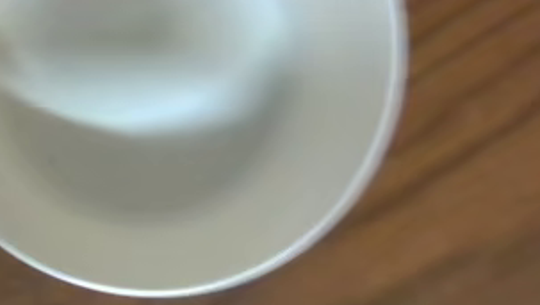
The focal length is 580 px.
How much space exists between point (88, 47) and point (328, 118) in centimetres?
7.5

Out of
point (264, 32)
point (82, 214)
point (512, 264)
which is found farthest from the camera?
point (512, 264)

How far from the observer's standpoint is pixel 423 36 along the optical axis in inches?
8.26

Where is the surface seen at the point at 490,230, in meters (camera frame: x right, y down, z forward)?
(0.077, 0.028, 0.216)

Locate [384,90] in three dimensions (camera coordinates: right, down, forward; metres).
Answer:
(0.029, -0.016, 0.161)

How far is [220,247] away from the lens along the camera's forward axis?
6.21 inches

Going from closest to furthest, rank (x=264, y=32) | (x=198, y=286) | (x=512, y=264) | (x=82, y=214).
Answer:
(x=198, y=286), (x=82, y=214), (x=264, y=32), (x=512, y=264)

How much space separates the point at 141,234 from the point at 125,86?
0.046 metres

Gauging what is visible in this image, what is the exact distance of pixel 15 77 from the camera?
0.166 meters

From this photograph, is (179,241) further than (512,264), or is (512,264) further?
(512,264)

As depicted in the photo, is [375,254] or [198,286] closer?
[198,286]

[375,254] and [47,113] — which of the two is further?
[375,254]

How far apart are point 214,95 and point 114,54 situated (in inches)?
1.32

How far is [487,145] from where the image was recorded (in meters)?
0.216

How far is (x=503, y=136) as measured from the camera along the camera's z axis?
0.717ft

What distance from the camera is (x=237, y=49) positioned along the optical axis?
0.613ft

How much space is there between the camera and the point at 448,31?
0.698ft

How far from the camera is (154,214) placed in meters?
0.172

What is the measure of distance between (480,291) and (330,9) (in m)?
0.114

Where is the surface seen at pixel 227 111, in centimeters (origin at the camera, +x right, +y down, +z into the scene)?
(-1.4, -1.3, 18.4)

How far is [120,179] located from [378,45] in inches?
3.28

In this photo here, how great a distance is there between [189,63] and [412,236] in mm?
96

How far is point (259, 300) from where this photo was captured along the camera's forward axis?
0.617ft
